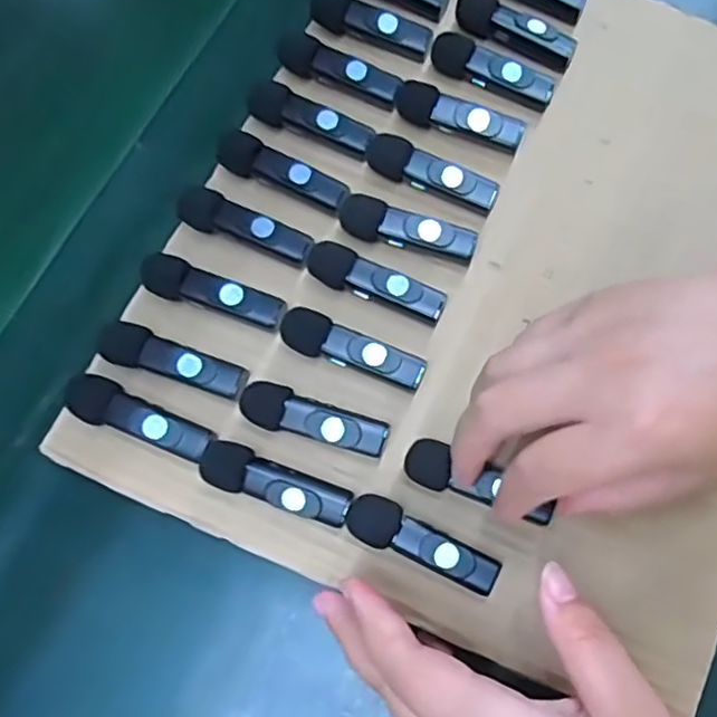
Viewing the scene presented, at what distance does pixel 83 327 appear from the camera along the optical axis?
36.0cm

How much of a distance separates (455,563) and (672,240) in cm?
19.1

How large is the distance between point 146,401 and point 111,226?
0.113m

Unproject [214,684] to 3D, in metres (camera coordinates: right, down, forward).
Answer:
(-0.061, 0.142, 0.306)

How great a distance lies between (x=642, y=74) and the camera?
0.362 metres

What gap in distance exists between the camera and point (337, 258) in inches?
12.80

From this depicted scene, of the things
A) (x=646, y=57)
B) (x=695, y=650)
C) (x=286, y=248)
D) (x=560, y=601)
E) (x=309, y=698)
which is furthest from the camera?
(x=646, y=57)

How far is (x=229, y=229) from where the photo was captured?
0.333 meters

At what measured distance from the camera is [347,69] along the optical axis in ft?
1.166

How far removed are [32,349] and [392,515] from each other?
196 mm

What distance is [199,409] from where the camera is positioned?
32.1 cm

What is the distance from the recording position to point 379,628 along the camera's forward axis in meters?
0.238

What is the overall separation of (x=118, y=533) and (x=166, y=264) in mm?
122

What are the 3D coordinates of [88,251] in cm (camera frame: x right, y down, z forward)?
(-13.3, -5.3, 37.6)

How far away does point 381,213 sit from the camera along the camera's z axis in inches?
12.90

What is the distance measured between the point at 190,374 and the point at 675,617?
0.752ft

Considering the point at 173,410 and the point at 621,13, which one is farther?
the point at 621,13

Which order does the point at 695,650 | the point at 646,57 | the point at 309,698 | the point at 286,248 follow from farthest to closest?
the point at 646,57 > the point at 286,248 > the point at 309,698 > the point at 695,650

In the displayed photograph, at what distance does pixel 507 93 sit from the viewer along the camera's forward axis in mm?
353

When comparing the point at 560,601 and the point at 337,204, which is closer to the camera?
the point at 560,601

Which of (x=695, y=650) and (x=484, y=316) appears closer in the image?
(x=695, y=650)

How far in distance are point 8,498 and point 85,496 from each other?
0.112ft

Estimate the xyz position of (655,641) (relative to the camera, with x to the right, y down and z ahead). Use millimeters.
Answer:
(123, 117, 269)
